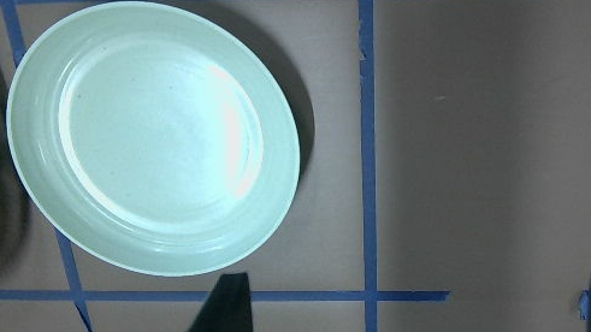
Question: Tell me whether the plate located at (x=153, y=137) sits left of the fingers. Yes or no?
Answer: yes

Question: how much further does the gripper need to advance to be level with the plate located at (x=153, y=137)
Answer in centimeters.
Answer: 23.7 centimeters

